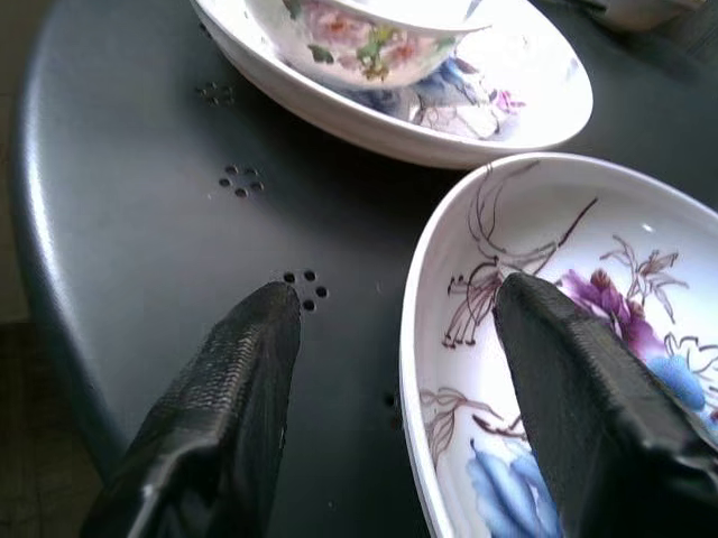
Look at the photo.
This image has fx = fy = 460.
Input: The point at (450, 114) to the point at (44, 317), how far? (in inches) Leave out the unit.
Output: 7.7
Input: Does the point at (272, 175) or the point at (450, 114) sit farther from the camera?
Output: point at (450, 114)
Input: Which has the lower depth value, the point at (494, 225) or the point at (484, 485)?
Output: point at (484, 485)
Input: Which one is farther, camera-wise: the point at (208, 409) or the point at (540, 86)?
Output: point at (540, 86)
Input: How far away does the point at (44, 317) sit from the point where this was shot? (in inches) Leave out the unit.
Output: 5.1
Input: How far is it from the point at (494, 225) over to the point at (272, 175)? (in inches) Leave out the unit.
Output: 3.5
